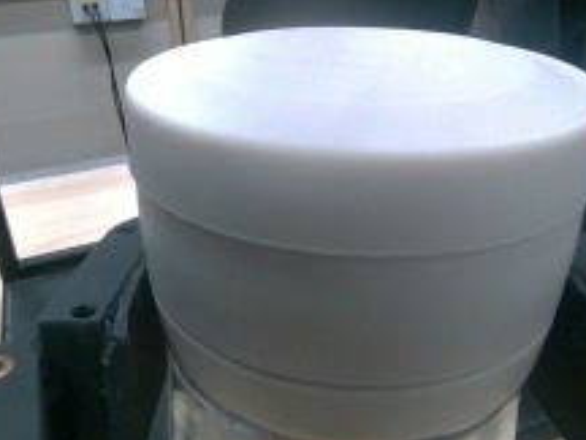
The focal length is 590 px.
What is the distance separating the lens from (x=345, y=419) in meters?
0.069

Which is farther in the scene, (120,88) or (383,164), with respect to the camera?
(120,88)

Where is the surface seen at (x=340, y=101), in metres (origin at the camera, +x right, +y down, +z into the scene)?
(0.005, -0.013, 0.066)

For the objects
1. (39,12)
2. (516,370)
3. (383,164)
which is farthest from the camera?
(39,12)

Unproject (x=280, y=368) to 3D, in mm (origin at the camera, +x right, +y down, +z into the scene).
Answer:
(-1, 17, 67)

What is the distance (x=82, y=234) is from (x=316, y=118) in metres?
0.403

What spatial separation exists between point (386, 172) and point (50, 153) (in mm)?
1638

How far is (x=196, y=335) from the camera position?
0.071 metres

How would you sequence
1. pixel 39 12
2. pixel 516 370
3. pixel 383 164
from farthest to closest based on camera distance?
pixel 39 12, pixel 516 370, pixel 383 164

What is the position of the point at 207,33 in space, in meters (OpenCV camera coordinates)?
(-0.234, -0.507, 1.601)

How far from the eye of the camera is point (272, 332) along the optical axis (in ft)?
0.212

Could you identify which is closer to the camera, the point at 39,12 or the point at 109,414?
the point at 109,414

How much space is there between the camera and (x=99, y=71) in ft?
4.971

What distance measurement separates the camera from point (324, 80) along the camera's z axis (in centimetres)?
7.3

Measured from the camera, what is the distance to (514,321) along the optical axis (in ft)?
0.222

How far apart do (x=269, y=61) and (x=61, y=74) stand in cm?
155.7

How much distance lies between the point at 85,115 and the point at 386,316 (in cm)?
161.1

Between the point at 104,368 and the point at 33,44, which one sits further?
the point at 33,44

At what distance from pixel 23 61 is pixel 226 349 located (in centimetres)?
156.4

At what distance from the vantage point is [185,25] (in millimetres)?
1565

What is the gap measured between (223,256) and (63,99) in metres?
1.590

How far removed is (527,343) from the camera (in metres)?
0.073

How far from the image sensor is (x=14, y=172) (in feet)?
5.009
